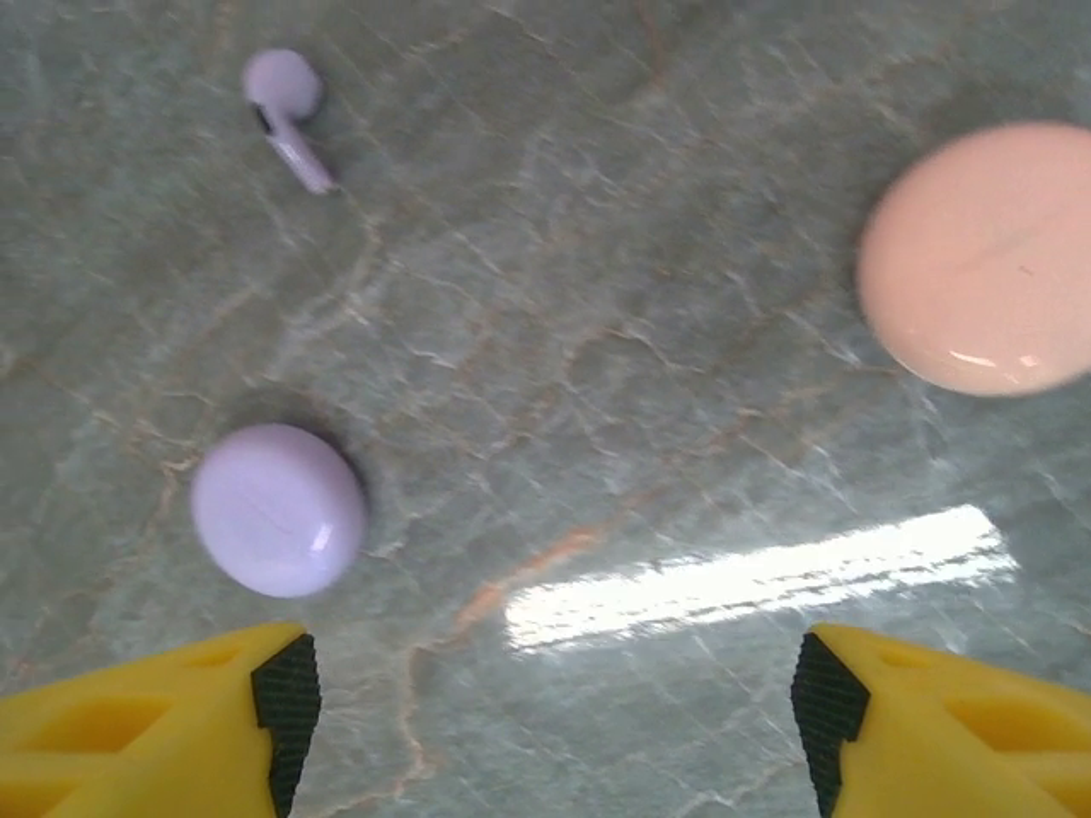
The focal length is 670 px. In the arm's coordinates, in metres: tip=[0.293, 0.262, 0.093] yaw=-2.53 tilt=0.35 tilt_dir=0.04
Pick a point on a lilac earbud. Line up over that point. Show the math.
Lilac earbud: at (282, 86)
Where the gripper would land: (647, 466)
Offset right in the image ~ -0.086 m
Offset up in the image ~ 0.090 m
Image right, in the arm's axes = (cos(yaw), sin(yaw)) = (cos(-2.53), sin(-2.53)) = (-0.819, -0.574)
Image up, in the arm's axes = (-sin(yaw), cos(yaw)) = (0.574, -0.819)
Move = offset right * image right + offset up * image up = -0.086 * (-0.819, -0.574) + 0.090 * (0.574, -0.819) = (0.122, -0.024) m
Goal = tip + move = (0.293, 0.262) + (0.122, -0.024) = (0.415, 0.238) m
Length of the move = sqrt(0.122**2 + (-0.024)**2) = 0.124 m
Lined up before moving (within 0.02 m)? 0.124 >= 0.02, so no
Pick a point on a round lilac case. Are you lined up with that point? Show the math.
Round lilac case: at (278, 506)
Where the gripper would land: (647, 466)
Offset right in the image ~ -0.092 m
Offset up in the image ~ -0.013 m
Image right, in the arm's axes = (cos(yaw), sin(yaw)) = (cos(-2.53), sin(-2.53)) = (-0.819, -0.574)
Image up, in the arm's axes = (-sin(yaw), cos(yaw)) = (0.574, -0.819)
Move = offset right * image right + offset up * image up = -0.092 * (-0.819, -0.574) + (-0.013) * (0.574, -0.819) = (0.068, 0.063) m
Goal = tip + move = (0.293, 0.262) + (0.068, 0.063) = (0.361, 0.325) m
Length of the move = sqrt(0.068**2 + 0.063**2) = 0.093 m
Lined up (within 0.02 m)? 0.093 >= 0.02, so no
